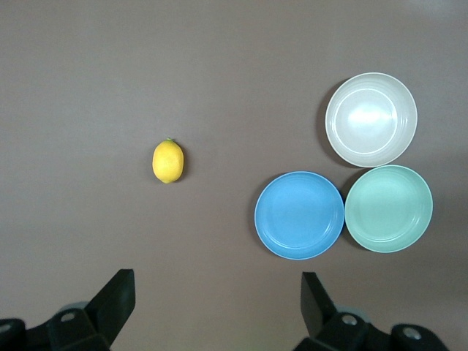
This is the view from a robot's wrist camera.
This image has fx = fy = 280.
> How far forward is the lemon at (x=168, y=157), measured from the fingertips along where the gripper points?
Approximately 0.408 meters.
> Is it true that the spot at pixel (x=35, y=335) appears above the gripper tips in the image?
No.
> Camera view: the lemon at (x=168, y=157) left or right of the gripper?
Hmm, left.
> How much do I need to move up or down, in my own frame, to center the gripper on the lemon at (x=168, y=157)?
A correction of 0.069 meters up.
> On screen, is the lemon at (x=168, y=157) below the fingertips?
No.
